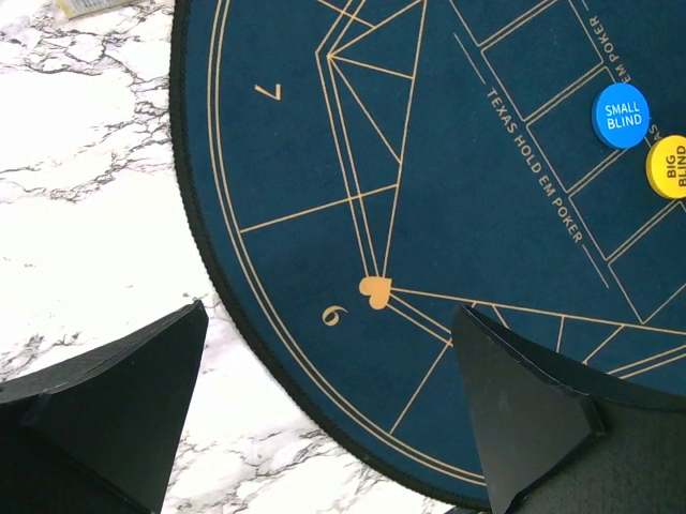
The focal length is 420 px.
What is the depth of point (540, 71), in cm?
31.0
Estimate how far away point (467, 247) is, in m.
0.299
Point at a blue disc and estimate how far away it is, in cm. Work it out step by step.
Pixel: (620, 107)
Opposite edges: (620, 84), (620, 148)
Span in pixels = 148 - 84 = 64 px
Actual span ~ 5.0 cm
Depth = focal length * actual span / span in pixels = 420 * 5.0 / 64 = 32.8 cm
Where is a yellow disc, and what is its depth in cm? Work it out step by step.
Pixel: (666, 165)
Opposite edges: (666, 137), (666, 197)
Span in pixels = 197 - 137 = 60 px
Actual span ~ 4.8 cm
Depth = focal length * actual span / span in pixels = 420 * 4.8 / 60 = 33.6 cm
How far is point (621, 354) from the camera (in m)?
0.329
